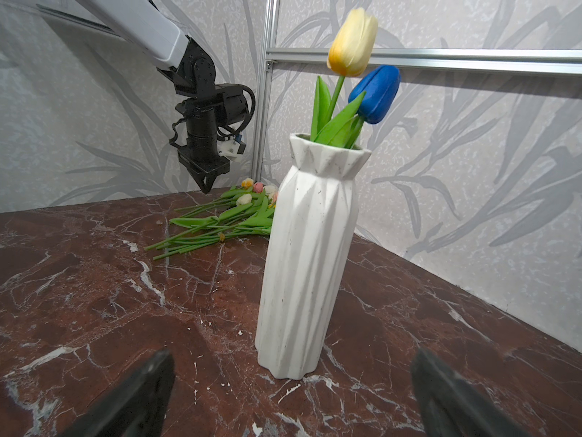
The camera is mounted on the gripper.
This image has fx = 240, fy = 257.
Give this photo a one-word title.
Tulips
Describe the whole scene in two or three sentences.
A tall white vase with vertical folds stands on a reddish-brown marbled surface, holding a yellow tulip and a blue one. Behind it, more tulips lie in a loose pile near a black and white robot arm. The pale walls have a grey leaf pattern, and metal rails run in front of them.
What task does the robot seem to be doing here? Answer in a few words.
Arranging artificial flowers
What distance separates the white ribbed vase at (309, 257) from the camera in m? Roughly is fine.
about 0.21 m
